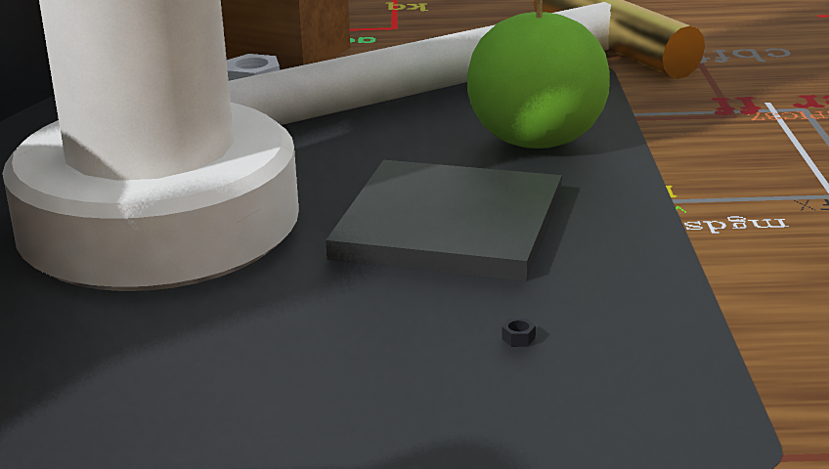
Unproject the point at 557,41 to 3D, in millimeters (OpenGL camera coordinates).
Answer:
(59, 80, -534)

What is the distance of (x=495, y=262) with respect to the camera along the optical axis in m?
0.460

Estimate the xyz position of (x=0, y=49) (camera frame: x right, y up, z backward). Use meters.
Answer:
(-0.194, 0.087, -0.604)

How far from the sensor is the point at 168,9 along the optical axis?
1.443 ft

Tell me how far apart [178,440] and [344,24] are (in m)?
0.351

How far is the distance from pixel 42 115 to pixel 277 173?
0.195 m

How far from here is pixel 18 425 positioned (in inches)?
15.31

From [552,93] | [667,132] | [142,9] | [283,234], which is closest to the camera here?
[142,9]

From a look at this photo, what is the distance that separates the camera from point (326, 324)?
1.433 feet

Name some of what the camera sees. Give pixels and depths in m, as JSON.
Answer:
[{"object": "tile", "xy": [448, 220], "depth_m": 0.487}]

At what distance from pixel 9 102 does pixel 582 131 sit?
0.273 meters

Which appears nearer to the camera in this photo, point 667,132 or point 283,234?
point 283,234

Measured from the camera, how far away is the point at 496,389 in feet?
1.311

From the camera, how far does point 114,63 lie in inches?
17.41

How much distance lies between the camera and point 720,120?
59.0 cm

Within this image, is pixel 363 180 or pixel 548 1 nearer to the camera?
pixel 363 180

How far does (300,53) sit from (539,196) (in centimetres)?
19.9

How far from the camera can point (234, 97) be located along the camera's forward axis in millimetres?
571
